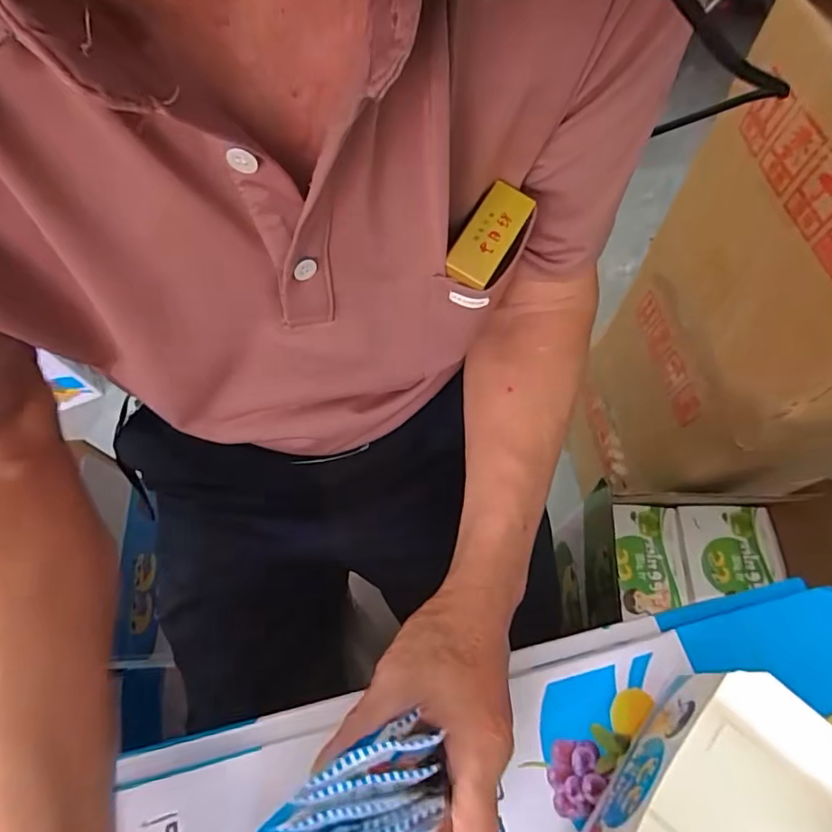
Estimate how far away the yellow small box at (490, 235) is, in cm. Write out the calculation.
Endpoints: (519, 189), (459, 283)
Actual span: about 5.4 cm
Span in pixels = sqrt((519 - 459)^2 + (283 - 189)^2) = 112 px
Focal length: about 510 px
Distance = focal length * actual span / span in pixels = 510 * 5.4 / 112 = 24.6 cm
